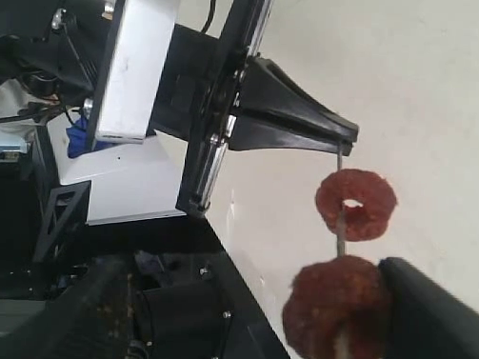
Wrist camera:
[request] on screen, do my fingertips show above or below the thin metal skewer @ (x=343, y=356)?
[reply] In the photo, the fingertips are above the thin metal skewer @ (x=343, y=356).
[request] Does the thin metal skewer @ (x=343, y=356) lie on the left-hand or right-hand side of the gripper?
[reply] With the gripper as reference, the thin metal skewer @ (x=343, y=356) sits to the right.
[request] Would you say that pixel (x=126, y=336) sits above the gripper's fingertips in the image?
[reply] No.
